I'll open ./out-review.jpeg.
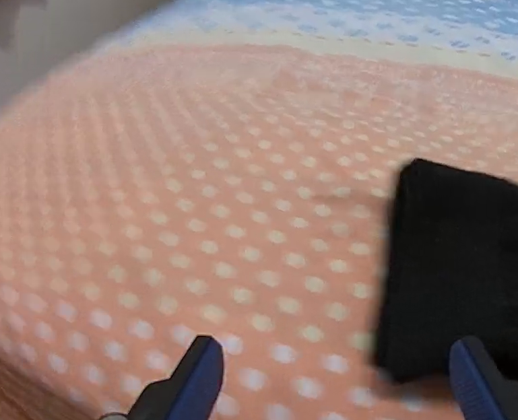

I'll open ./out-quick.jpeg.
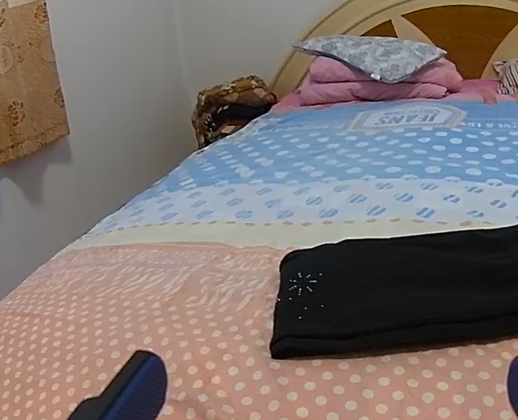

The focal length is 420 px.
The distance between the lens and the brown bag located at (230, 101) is 177.9 centimetres.
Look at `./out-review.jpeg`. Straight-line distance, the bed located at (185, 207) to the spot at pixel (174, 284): 6.1 centimetres.
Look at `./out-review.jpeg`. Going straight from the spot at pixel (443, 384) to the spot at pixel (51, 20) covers 155.6 centimetres.
